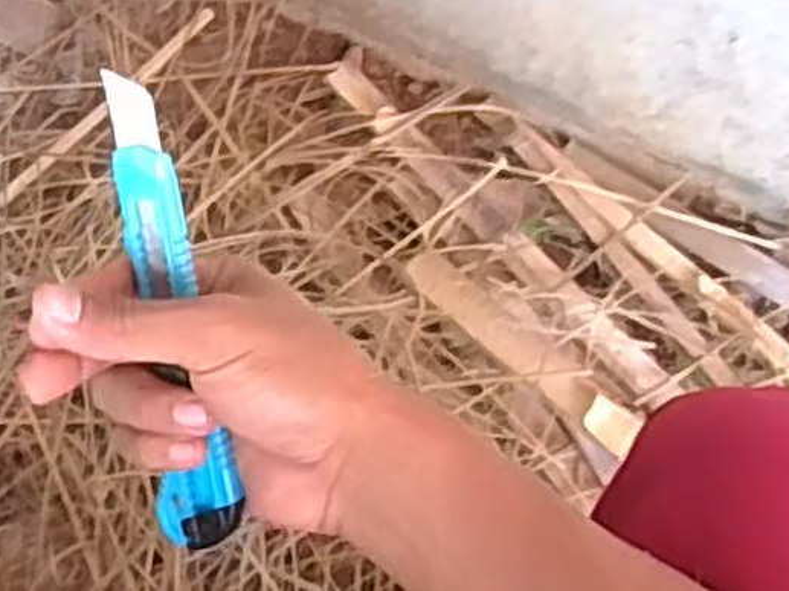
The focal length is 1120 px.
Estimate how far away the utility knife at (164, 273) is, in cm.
38.1
